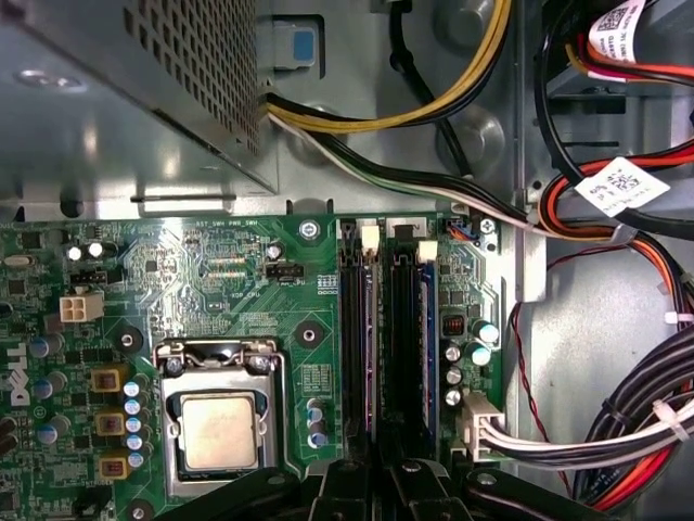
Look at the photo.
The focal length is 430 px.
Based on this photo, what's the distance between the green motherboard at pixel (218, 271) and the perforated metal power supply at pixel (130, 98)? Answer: 12.8 cm.
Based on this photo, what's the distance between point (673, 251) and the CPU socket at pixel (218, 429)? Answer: 22.1 cm.
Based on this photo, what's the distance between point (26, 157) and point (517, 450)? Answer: 16.4 cm.
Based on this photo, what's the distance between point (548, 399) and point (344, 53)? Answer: 18.1 cm.
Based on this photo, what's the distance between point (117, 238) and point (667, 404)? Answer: 20.4 cm.
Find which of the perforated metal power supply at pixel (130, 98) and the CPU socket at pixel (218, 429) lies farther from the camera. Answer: The CPU socket.
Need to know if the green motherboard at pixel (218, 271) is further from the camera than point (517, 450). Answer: Yes.
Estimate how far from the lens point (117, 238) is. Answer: 17.5 cm.
